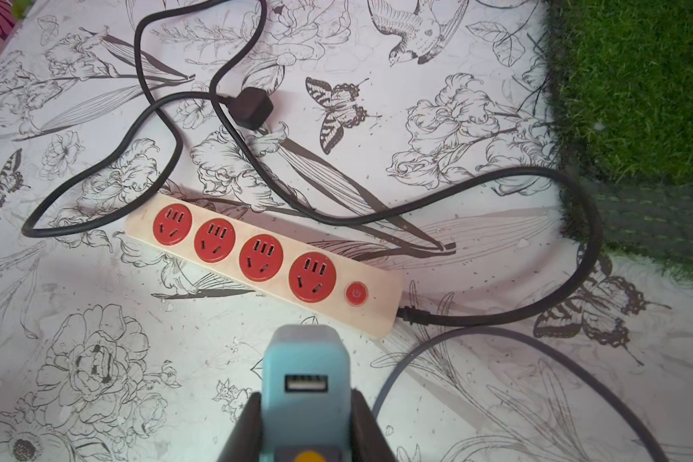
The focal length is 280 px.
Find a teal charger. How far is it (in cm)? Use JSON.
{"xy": [307, 362], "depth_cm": 8.1}
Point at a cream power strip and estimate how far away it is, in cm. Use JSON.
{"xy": [352, 292], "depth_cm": 21.2}
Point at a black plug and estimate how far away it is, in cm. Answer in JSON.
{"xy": [251, 106], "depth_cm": 27.1}
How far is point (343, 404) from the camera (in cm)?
8.0
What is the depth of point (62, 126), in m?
0.36
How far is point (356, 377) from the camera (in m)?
0.22
